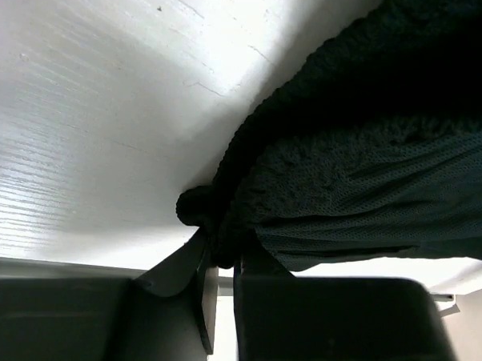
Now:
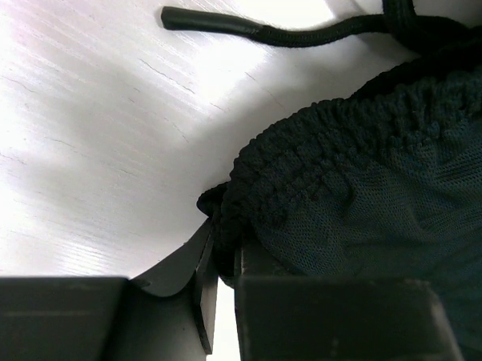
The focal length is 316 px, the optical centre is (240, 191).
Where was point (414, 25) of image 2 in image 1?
moved
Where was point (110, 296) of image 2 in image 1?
on the gripper
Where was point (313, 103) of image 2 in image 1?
moved
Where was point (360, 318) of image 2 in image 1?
on the gripper
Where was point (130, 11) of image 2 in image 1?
out of view
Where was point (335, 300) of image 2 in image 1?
on the gripper
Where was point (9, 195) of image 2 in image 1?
out of view
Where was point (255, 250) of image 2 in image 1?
on the gripper
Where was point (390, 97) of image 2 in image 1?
moved
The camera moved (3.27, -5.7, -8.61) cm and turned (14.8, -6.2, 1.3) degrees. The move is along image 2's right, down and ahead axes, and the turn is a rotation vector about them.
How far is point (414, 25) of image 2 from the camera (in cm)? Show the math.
In image 1: it moved, so can't triangulate
Depth by eye ≈ 10.5 cm
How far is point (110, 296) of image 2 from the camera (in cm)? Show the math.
In image 1: it moves with the camera, so can't triangulate
Depth by eye ≈ 3.9 cm
